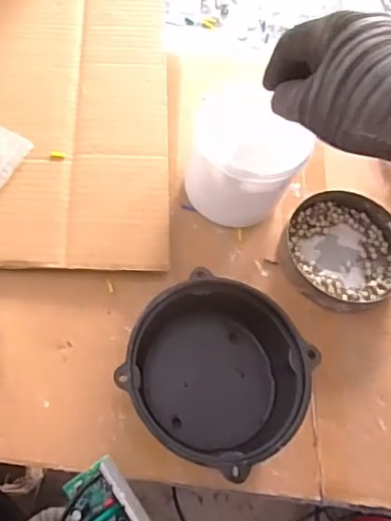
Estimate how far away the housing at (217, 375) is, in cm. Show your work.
Opposite edges: (149, 303), (288, 443)
Actual size ≈ 14.9 cm
Size in pixels = √((288 - 149)² + (443 - 303)²) = 197 px
Focal length ≈ 560 px
Depth = focal length × actual size / size in pixels = 560 × 14.9 / 197 = 42.4 cm
